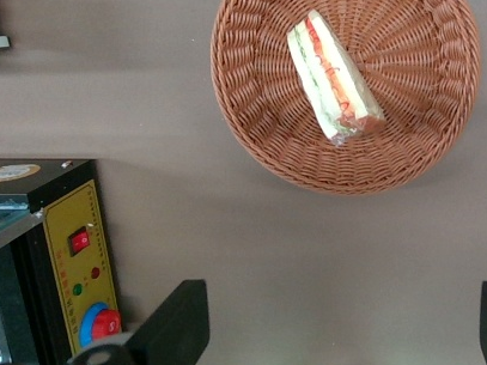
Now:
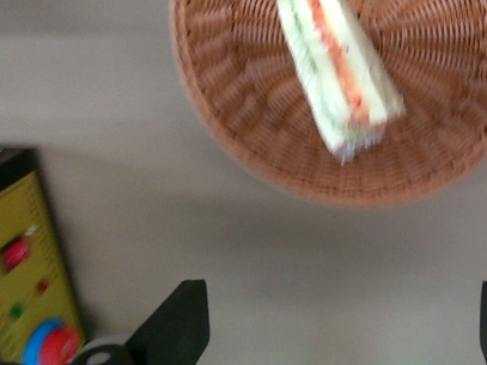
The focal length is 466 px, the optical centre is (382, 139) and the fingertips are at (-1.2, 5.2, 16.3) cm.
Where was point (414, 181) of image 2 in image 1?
[394, 174]
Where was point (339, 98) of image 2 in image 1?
[333, 102]
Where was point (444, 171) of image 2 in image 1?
[416, 164]
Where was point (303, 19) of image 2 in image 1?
[306, 50]
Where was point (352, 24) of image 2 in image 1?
[342, 53]
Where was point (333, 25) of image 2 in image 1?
[328, 53]
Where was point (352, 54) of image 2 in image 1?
[342, 72]
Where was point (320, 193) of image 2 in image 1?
[320, 185]
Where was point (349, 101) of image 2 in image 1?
[341, 104]
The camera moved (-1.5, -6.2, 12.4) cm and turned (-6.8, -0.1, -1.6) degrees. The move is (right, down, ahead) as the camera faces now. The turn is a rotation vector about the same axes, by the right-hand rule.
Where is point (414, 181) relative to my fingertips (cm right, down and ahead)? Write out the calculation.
In image 1: (394, 174)
Lens distortion: small
With the camera's turn undone = (394, 174) rotated by (6.8, 0.1, 1.6) degrees = (395, 119)
Parallax in y = 119 - 181 = -62 px
Pixels from centre = 119 - 139 = -20 px
Depth = (focal length × move down - pixels from centre × move ahead) / parallax = (466 × (-6.2) - (-20) × 12.4) / (-62) = (-2889.2 - (-248)) / (-62) = -2641.2 / (-62) = 42.6 cm
Right of the camera = (x - centre x) × depth / focal length = (414 - 382) × 42.6 / 466 = 2.9 cm
Down from the camera = (y - centre y) × depth / focal length = (181 - 139) × 42.6 / 466 = 3.8 cm
Offset = (right, down, depth) - fingertips = (2.9, 3.8, 42.6) - (-1.2, 5.2, 16.3) = (4.1, -1.4, 26.3) cm
Is that point where the fingertips would close? no
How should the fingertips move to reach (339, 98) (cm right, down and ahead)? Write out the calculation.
In image 1: (333, 102)
Lens distortion: small
With the camera's turn undone = (333, 102) rotated by (6.8, 0.1, 1.6) degrees = (335, 44)
Parallax in y = 44 - 98 = -54 px
Pixels from centre = 44 - 139 = -95 px
Depth = (focal length × move down - pixels from centre × move ahead) / parallax = (466 × (-6.2) - (-95) × 12.4) / (-54) = (-2889.2 - (-1178)) / (-54) = -1711.2 / (-54) = 31.7 cm
Right of the camera = (x - centre x) × depth / focal length = (339 - 382) × 31.7 / 466 = -2.9 cm
Down from the camera = (y - centre y) × depth / focal length = (98 - 139) × 31.7 / 466 = -2.8 cm
Offset = (right, down, depth) - fingertips = (-2.9, -2.8, 31.7) - (-1.2, 5.2, 16.3) = (-1.7, -8.0, 15.4) cm
Is that point where the fingertips would close? no
